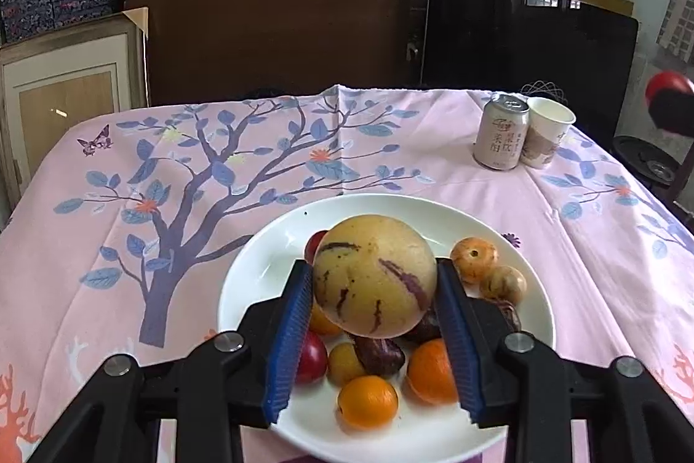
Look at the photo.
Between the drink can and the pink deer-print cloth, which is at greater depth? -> the drink can
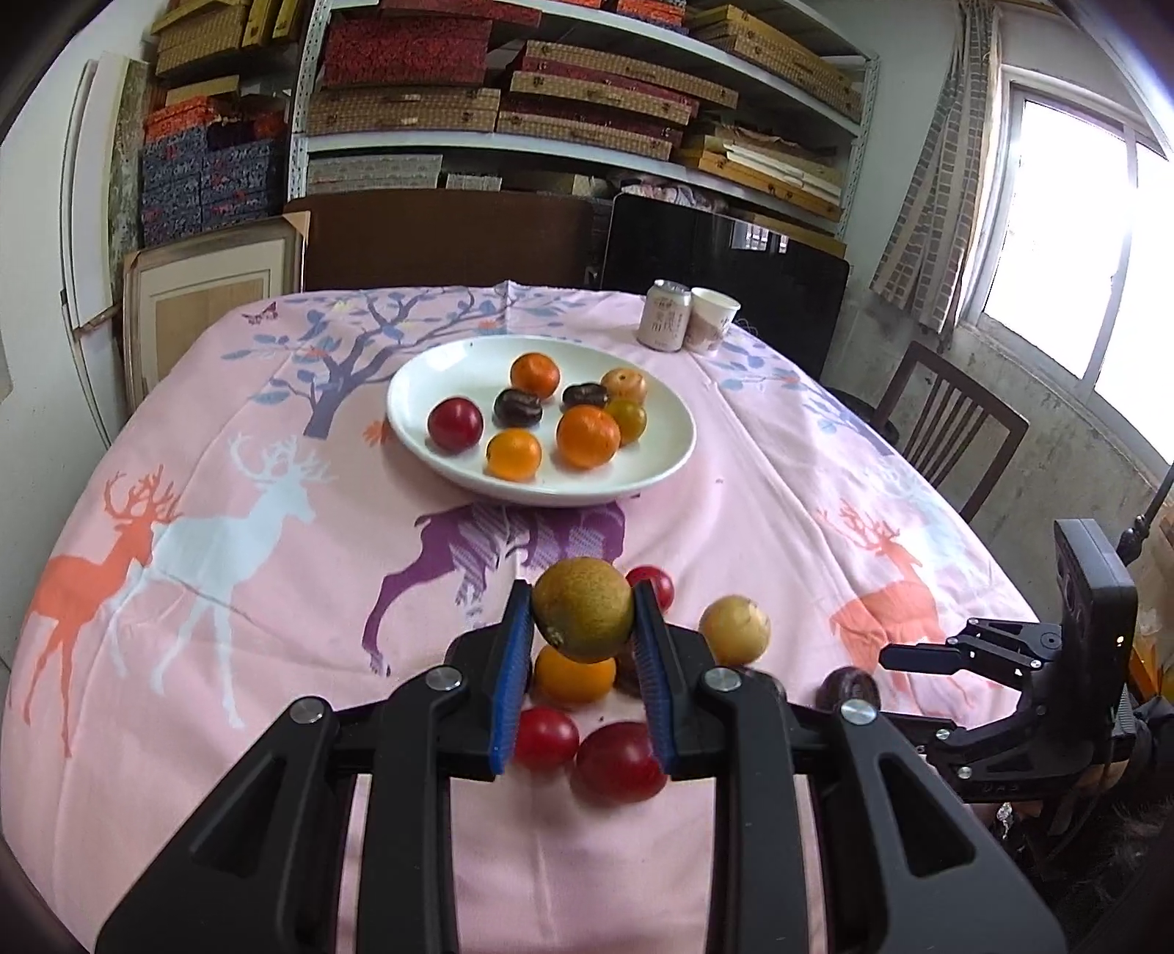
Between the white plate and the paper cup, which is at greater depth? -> the paper cup
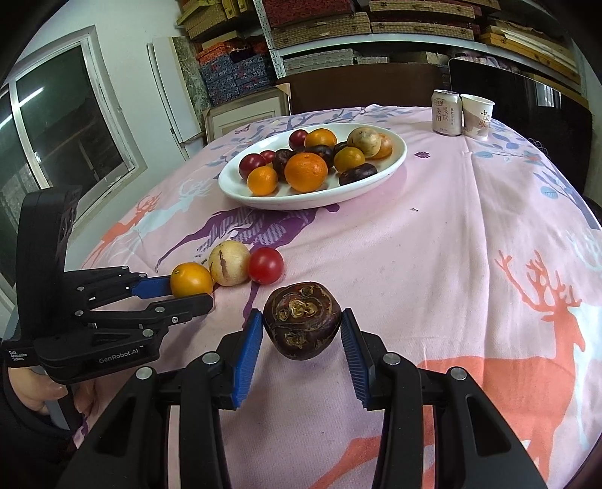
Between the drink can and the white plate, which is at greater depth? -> the drink can
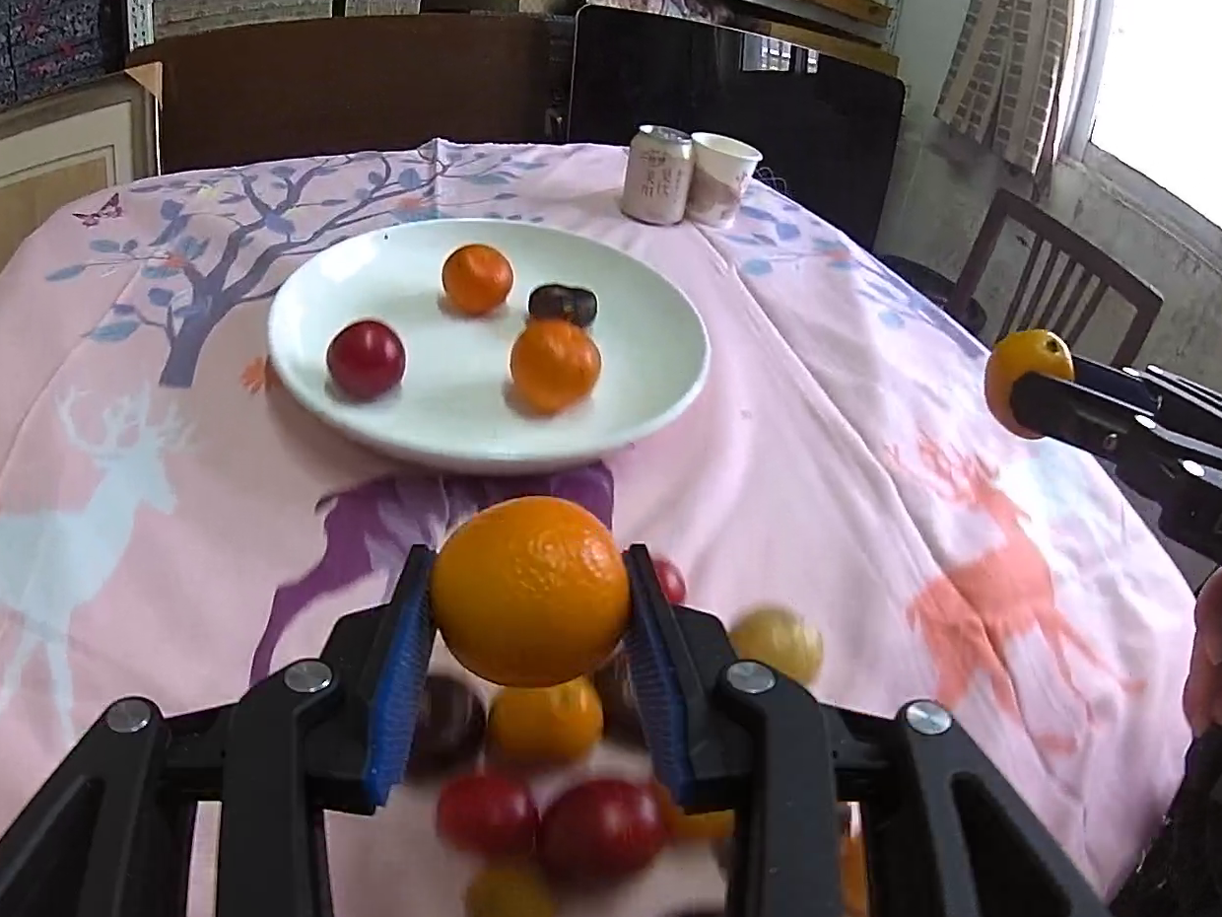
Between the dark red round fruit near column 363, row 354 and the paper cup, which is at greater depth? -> the paper cup
